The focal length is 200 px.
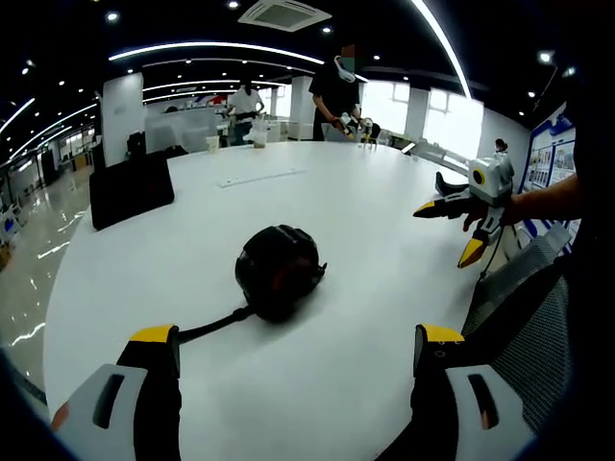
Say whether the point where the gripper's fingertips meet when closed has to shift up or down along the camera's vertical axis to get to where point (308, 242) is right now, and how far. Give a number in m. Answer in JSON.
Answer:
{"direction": "up", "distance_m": 0.051}

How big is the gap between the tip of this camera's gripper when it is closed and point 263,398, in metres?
0.09

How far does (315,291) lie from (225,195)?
1.134 feet

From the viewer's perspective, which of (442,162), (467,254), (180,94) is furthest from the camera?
(180,94)

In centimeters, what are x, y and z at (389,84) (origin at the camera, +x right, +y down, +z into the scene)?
(250.3, -436.6, 427.8)

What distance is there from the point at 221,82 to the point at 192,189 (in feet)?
22.01

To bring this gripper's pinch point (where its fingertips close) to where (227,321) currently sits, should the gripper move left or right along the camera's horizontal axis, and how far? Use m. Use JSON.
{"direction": "left", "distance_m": 0.084}

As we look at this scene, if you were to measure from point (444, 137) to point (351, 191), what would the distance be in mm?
5146

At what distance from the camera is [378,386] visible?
0.14 metres

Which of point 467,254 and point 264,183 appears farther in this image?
point 264,183

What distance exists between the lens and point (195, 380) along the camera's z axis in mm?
132

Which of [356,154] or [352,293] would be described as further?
[356,154]

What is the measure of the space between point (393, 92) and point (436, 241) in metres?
6.10

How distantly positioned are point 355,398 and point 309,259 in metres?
0.14

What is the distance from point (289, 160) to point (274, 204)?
1.426ft

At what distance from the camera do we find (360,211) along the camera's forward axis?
17.65 inches

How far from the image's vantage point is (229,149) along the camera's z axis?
1.00 meters

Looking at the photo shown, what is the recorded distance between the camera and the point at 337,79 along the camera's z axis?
1292 millimetres

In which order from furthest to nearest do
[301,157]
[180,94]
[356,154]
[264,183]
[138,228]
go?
1. [180,94]
2. [356,154]
3. [301,157]
4. [264,183]
5. [138,228]

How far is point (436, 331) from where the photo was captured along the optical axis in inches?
3.46

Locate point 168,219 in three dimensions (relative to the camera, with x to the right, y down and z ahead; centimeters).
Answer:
(-28.0, -3.2, 35.7)

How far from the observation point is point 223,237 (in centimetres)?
32.2

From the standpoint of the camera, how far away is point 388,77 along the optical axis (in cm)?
410.6

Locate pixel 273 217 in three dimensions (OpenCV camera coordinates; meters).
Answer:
(-0.058, -0.034, 0.392)

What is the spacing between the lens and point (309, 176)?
640 mm

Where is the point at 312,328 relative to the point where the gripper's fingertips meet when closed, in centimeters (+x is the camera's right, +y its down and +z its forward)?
(0.7, 4.1, 8.4)

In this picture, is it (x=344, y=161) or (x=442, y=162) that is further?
(x=442, y=162)
